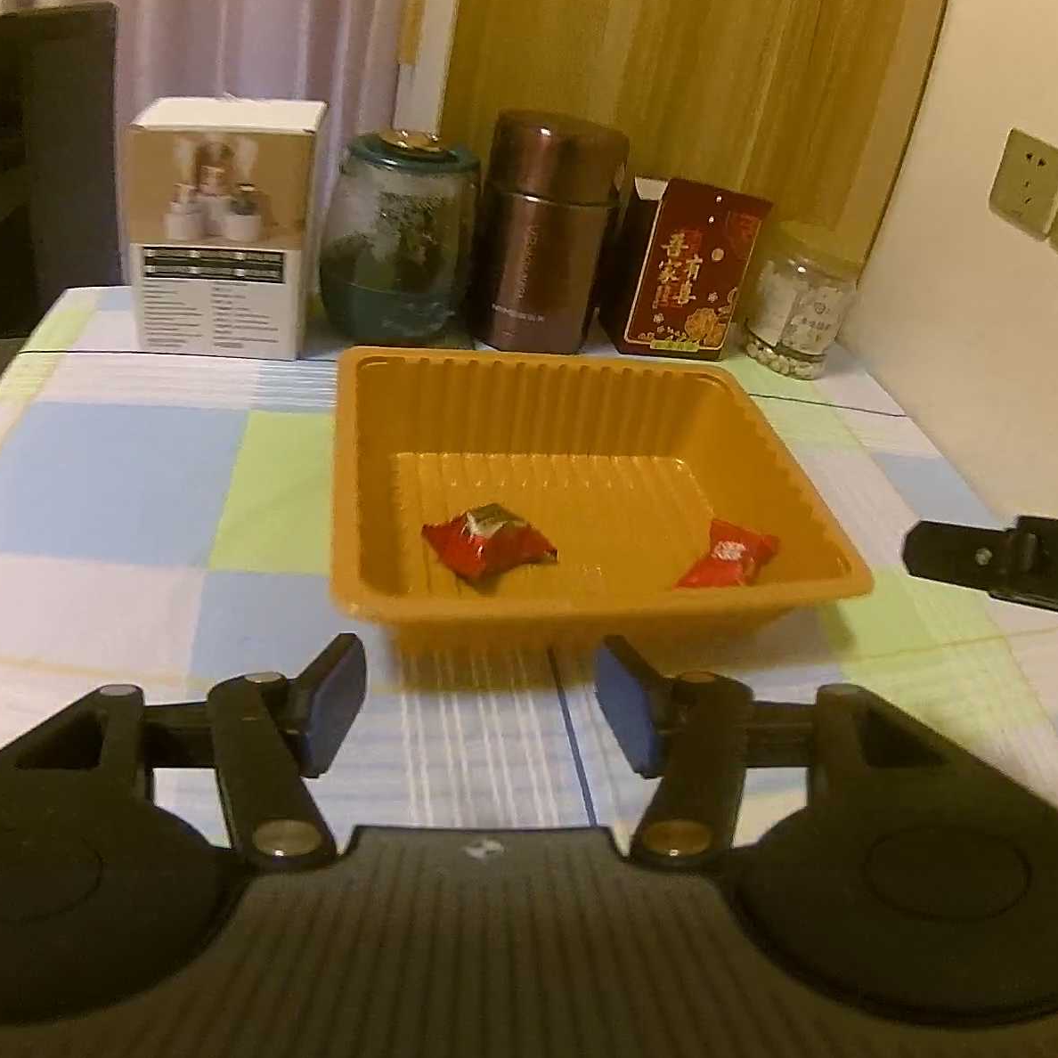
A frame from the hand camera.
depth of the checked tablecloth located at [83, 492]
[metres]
0.349 m.
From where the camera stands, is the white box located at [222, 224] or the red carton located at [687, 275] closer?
The white box.
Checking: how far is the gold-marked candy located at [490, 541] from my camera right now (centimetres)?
33.6 cm.
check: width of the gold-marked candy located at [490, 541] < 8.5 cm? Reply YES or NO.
YES.
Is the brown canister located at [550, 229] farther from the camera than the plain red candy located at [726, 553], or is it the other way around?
The brown canister.
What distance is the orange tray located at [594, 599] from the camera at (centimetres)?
27.3 cm.
